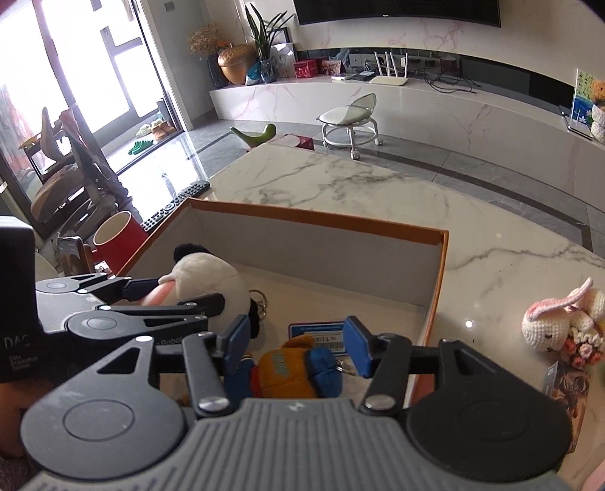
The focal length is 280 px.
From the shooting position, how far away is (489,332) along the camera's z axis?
0.246 meters

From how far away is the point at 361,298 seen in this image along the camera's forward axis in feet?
1.022

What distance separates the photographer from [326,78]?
151.9 centimetres

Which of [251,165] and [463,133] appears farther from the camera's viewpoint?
[463,133]

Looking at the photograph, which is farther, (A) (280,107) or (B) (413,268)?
(A) (280,107)

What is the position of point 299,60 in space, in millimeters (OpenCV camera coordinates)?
(10, -1393, 1685)

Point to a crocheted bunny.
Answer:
(556, 321)

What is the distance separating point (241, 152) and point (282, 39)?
3.094 ft

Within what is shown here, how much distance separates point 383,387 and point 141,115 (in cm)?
406.5

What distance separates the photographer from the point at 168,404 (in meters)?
0.052

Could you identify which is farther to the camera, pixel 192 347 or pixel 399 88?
pixel 399 88

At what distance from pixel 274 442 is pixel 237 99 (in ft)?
7.855

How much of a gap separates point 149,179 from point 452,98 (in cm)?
200.3

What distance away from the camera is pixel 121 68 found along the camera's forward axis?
2467 millimetres

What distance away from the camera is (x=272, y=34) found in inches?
60.98

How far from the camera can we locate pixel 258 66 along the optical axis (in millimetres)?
1684

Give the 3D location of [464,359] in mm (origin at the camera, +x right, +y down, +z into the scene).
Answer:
(54, 34, 76)

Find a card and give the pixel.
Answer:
(321, 336)

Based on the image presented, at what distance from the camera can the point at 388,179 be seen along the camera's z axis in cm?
46.3
